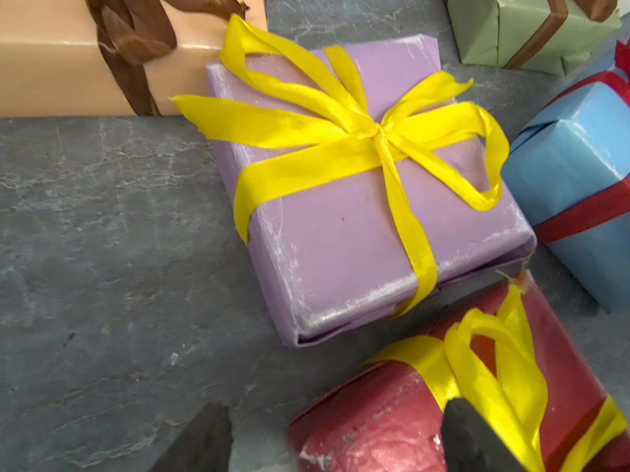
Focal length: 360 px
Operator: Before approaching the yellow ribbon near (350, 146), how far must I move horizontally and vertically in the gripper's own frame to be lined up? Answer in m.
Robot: It's 0.011 metres to the right and 0.038 metres up.
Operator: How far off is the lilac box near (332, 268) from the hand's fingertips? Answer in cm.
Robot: The lilac box near (332, 268) is 6.6 centimetres away.
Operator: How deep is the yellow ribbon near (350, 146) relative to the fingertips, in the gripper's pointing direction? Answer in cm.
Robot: Around 10.8 centimetres to go.
